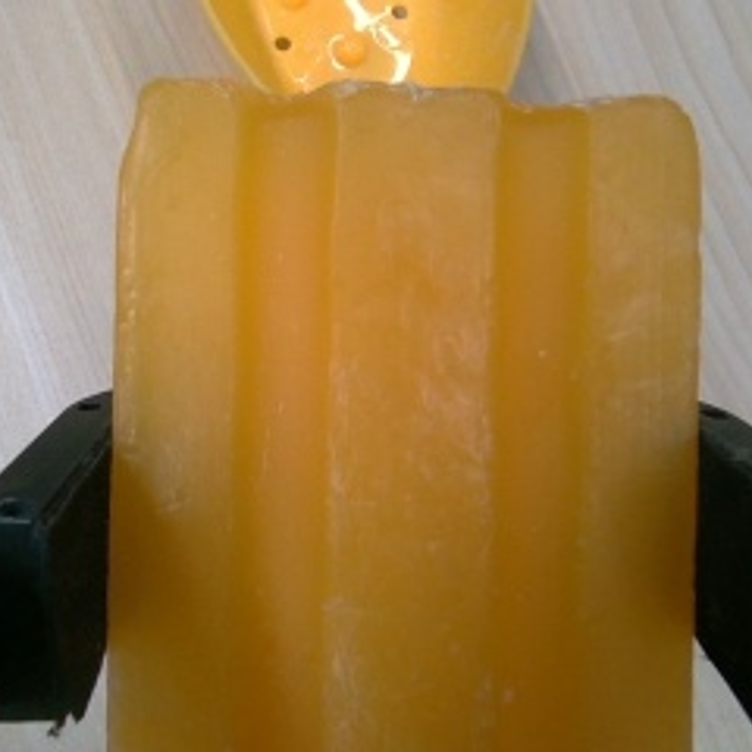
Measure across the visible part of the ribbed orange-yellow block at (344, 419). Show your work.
Real size ~ 6.4 cm
Edge pixels: (116, 415), (692, 426)
Size in the image = sqrt((692 - 116)**2 + (426 - 415)**2) = 576 px
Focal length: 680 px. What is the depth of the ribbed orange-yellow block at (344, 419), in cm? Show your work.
Distance = focal length * real size / size in the image = 680 * 6.4 / 576 = 7.6 cm
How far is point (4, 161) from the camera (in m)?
0.192
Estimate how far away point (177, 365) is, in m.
0.075
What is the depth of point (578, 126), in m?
0.075
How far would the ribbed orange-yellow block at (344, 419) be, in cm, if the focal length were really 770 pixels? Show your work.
Distance = focal length * real size / size in the image = 770 * 6.4 / 576 = 8.6 cm
